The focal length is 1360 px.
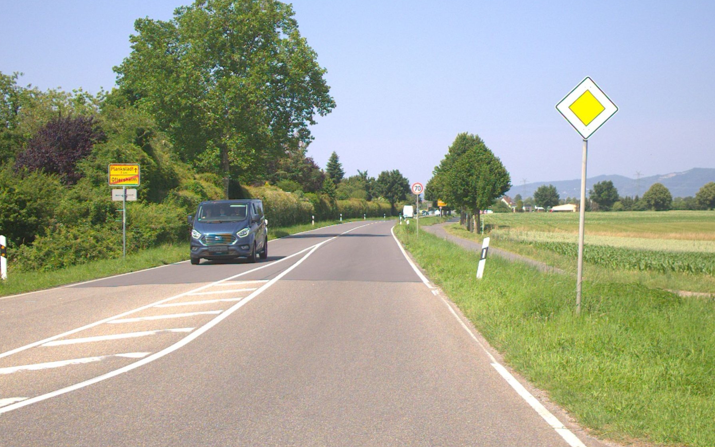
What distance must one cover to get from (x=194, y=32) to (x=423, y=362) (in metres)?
67.7

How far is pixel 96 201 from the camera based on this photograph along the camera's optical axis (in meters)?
50.3

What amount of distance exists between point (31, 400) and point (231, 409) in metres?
1.72

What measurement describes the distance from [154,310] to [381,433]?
40.0 feet

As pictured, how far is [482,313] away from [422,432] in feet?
34.0

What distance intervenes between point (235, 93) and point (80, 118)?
21052 mm

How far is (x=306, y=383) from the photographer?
1198 cm

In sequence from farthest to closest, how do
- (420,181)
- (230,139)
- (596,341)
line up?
(230,139) → (420,181) → (596,341)

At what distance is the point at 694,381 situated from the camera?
449 inches

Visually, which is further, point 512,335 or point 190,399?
point 512,335

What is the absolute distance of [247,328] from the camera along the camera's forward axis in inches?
691

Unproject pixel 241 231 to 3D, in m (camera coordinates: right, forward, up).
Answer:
(-3.55, 41.82, -0.25)

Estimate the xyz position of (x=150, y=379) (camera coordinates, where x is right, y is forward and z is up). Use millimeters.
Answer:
(-1847, 12177, -1385)

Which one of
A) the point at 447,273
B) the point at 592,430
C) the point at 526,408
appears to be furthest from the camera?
the point at 447,273

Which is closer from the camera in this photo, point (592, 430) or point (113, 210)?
point (592, 430)

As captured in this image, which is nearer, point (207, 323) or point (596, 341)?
point (596, 341)

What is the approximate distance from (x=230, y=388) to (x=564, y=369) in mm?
3037

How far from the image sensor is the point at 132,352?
1456 cm

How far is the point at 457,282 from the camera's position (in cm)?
2722

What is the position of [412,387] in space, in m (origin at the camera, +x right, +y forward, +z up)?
(0.48, 11.78, -1.40)

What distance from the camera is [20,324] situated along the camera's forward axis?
19.1 m

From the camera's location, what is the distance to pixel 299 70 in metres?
79.0

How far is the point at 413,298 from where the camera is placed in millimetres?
23714
